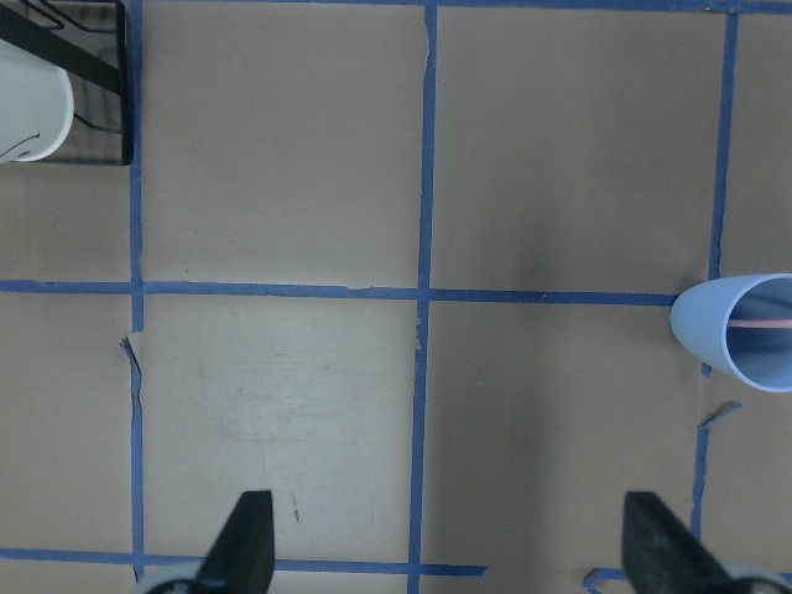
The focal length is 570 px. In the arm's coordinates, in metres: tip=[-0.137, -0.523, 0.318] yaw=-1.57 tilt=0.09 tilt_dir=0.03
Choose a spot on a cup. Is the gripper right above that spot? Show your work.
Cup: pixel (755, 355)
Where the gripper would land: (418, 358)
Gap right in the picture ≈ 0.259 m
Gap up in the picture ≈ 0.002 m
Picture right, in the arm's axes = (cos(yaw), sin(yaw)) = (cos(-1.57), sin(-1.57)) = (0.001, -1.000)
Picture up, in the arm's axes = (-sin(yaw), cos(yaw)) = (1.000, 0.001)
Move = gap right × picture right + gap up × picture up = 0.259 × (0.001, -1.000) + 0.002 × (1.000, 0.001) = (0.002, -0.259) m
Target = tip + move = (-0.137, -0.523) + (0.002, -0.259) = (-0.135, -0.782) m
Distance to move = √(0.002² + (-0.259)²) = 0.259 m
Lined up (within 0.02 m)? 0.259 ≥ 0.02, so no
